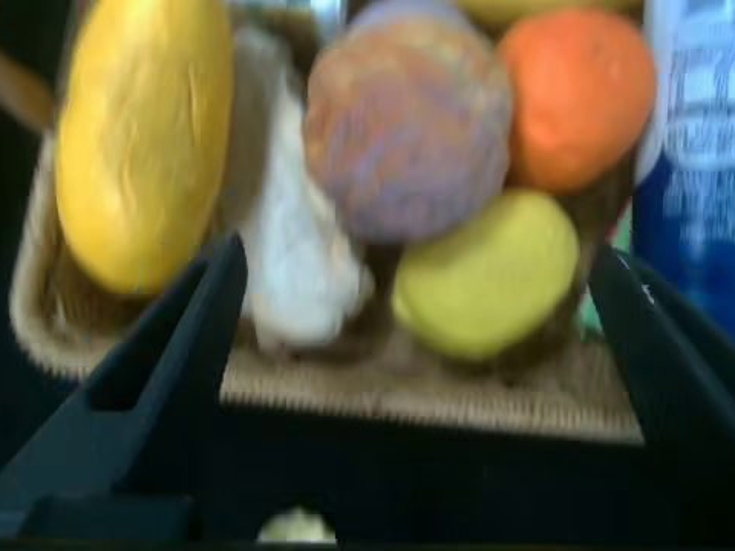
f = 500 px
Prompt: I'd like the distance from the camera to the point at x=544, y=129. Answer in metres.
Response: 0.188 m

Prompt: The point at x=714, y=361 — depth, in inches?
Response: 3.9 in

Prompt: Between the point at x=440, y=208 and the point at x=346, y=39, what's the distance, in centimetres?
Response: 6.9 cm

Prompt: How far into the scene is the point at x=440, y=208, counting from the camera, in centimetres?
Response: 16.5 cm

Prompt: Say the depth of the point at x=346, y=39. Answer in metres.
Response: 0.174 m

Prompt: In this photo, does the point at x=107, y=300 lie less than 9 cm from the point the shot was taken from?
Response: No

